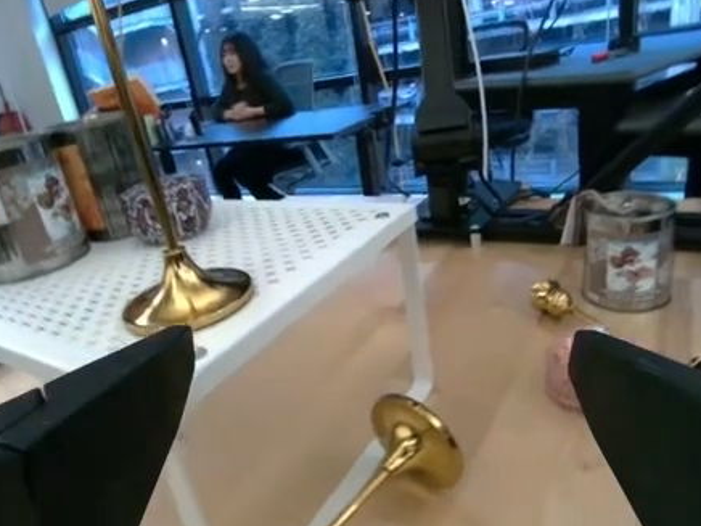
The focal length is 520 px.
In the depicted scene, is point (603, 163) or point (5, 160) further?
point (603, 163)

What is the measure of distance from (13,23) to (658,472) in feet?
16.583

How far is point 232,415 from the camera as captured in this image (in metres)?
0.429

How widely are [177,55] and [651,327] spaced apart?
4117mm

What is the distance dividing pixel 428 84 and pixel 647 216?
12.09 inches

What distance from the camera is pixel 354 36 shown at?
3512mm

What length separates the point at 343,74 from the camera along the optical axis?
11.911ft

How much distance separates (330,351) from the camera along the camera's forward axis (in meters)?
0.499

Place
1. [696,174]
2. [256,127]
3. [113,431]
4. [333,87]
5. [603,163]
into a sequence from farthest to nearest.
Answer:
[333,87] > [256,127] > [696,174] > [603,163] > [113,431]

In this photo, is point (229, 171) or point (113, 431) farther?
point (229, 171)

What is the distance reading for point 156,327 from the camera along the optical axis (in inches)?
9.56

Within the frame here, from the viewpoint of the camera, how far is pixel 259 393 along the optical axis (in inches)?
17.90

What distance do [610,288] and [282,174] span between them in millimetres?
2885

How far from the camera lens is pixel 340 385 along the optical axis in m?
0.449

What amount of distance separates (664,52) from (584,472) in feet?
3.175

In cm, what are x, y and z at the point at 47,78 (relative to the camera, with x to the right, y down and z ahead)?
(-252.5, -153.8, 418.6)

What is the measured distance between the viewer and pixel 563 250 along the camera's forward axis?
2.079 feet

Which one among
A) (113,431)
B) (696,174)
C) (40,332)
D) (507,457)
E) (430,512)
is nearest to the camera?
(113,431)

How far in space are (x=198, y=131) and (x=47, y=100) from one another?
231.0 centimetres

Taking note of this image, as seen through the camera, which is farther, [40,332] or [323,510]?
[323,510]

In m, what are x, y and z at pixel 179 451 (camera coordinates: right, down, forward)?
(-0.072, 0.079, 0.214)

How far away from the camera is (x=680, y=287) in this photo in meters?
0.515

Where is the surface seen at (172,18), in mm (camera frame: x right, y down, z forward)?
(-1336, -1831, 3813)
